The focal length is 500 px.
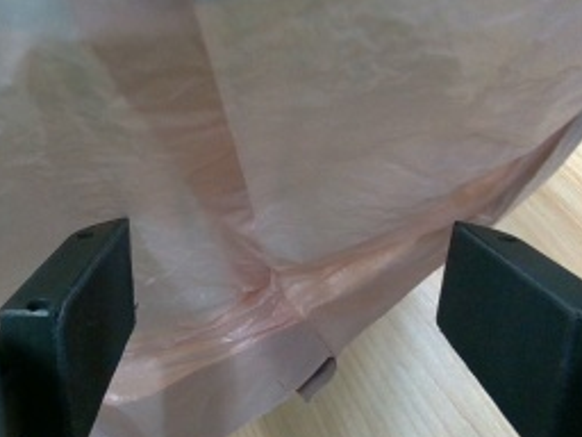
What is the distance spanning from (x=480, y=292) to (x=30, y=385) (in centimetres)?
7.7

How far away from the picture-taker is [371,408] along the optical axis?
0.267m

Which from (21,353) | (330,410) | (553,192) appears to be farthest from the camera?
(553,192)

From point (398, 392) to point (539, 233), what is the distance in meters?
0.154

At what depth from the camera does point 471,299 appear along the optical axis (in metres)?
0.097

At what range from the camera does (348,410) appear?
0.265m

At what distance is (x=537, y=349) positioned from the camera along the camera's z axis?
3.08 inches

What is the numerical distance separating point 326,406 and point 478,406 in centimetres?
8.1

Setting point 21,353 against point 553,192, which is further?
point 553,192

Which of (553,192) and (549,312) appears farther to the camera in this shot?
(553,192)

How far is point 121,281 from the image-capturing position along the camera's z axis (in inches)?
3.50

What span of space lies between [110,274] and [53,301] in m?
0.018

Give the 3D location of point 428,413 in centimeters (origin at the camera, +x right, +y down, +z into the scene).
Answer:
(7.2, 10.3, 26.8)

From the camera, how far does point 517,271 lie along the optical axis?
0.084 metres

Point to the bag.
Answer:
[212,130]

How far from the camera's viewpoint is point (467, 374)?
28.2cm

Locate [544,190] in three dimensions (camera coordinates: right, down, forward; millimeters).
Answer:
(178, -20, 370)

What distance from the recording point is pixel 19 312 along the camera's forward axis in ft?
0.204
